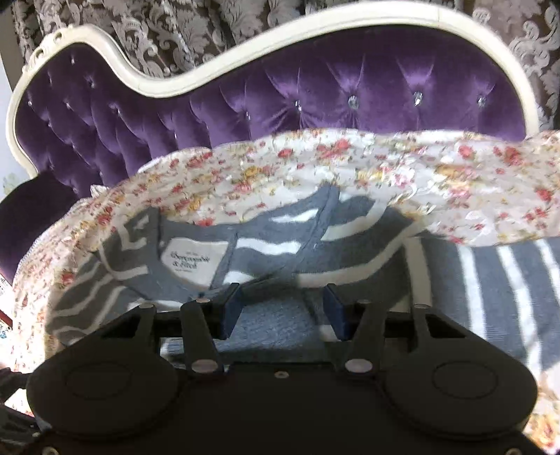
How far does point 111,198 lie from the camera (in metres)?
0.425

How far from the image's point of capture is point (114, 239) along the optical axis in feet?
0.947

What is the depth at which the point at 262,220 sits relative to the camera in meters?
0.249

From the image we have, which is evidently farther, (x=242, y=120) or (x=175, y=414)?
(x=242, y=120)

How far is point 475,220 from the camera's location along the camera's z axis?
0.176m

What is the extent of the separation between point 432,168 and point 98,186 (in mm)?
752

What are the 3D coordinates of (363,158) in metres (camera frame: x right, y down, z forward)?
(0.097, -0.085, 0.297)

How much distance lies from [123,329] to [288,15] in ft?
1.490

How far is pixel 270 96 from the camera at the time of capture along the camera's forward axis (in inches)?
14.57

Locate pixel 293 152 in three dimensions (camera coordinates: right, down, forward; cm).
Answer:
(1.4, -10.8, 35.7)

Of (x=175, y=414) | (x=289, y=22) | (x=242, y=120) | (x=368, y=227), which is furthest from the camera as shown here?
(x=242, y=120)

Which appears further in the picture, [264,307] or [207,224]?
[207,224]

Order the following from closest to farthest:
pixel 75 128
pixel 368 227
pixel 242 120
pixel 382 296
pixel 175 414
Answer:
pixel 175 414
pixel 382 296
pixel 368 227
pixel 242 120
pixel 75 128

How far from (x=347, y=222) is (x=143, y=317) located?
0.549 feet

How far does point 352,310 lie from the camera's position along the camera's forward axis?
9.6 cm

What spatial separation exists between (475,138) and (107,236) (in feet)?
1.815

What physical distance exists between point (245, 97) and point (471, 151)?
343 mm

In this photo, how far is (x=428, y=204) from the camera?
0.683 ft

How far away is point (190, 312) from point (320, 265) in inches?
4.60

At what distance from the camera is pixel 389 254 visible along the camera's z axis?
17.2 centimetres

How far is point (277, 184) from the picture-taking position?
0.974 ft

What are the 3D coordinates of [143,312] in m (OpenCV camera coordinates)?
(-0.050, 0.030, 0.081)

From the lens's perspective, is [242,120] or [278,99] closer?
[278,99]
